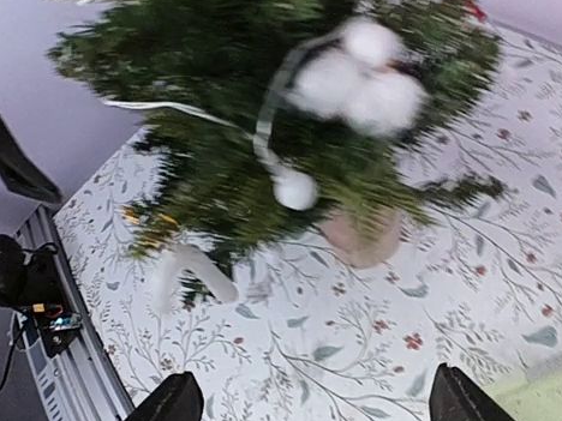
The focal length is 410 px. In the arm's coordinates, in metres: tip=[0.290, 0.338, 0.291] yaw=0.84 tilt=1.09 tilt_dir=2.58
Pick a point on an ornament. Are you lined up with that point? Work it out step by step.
Ornament: pixel (328, 80)
Where the gripper would land, going straight down: (415, 418)
Gap right in the image ~ 0.007 m, ignoring height (the point only appears left of the landing spot because of the viewpoint)
Gap up in the image ~ 0.124 m
Image right, in the arm's axes = (cos(yaw), sin(yaw)) = (cos(0.84), sin(0.84)) = (0.667, 0.745)
Image up, in the arm's axes = (-sin(yaw), cos(yaw)) = (-0.745, 0.667)
Move = gap right * image right + gap up * image up = 0.007 * (0.667, 0.745) + 0.124 * (-0.745, 0.667) = (-0.088, 0.088) m
Target = tip + move = (0.290, 0.338) + (-0.088, 0.088) = (0.202, 0.426) m
Length of the move = sqrt((-0.088)**2 + 0.088**2) = 0.124 m
Lined up (within 0.02 m)? 0.124 >= 0.02, so no
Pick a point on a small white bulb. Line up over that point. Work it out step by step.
Small white bulb: pixel (297, 191)
Where the gripper would land, going straight down: (415, 418)
Gap right in the image ~ -0.013 m
Gap up in the image ~ 0.081 m
Image right, in the arm's axes = (cos(yaw), sin(yaw)) = (cos(0.84), sin(0.84)) = (0.667, 0.745)
Image up, in the arm's axes = (-sin(yaw), cos(yaw)) = (-0.745, 0.667)
Move = gap right * image right + gap up * image up = -0.013 * (0.667, 0.745) + 0.081 * (-0.745, 0.667) = (-0.069, 0.044) m
Target = tip + move = (0.290, 0.338) + (-0.069, 0.044) = (0.221, 0.382) m
Length of the move = sqrt((-0.069)**2 + 0.044**2) = 0.082 m
Lined up to begin with (within 0.02 m)? 0.082 >= 0.02, so no
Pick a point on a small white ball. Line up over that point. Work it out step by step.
Small white ball: pixel (374, 44)
Where the gripper would land, going straight down: (415, 418)
Gap right in the image ~ 0.030 m, ignoring height (the point only appears left of the landing spot because of the viewpoint)
Gap up in the image ~ 0.141 m
Image right, in the arm's axes = (cos(yaw), sin(yaw)) = (cos(0.84), sin(0.84)) = (0.667, 0.745)
Image up, in the arm's axes = (-sin(yaw), cos(yaw)) = (-0.745, 0.667)
Move = gap right * image right + gap up * image up = 0.030 * (0.667, 0.745) + 0.141 * (-0.745, 0.667) = (-0.085, 0.116) m
Target = tip + move = (0.290, 0.338) + (-0.085, 0.116) = (0.205, 0.454) m
Length of the move = sqrt((-0.085)**2 + 0.116**2) = 0.144 m
Lined up to begin with (within 0.02 m)? 0.144 >= 0.02, so no
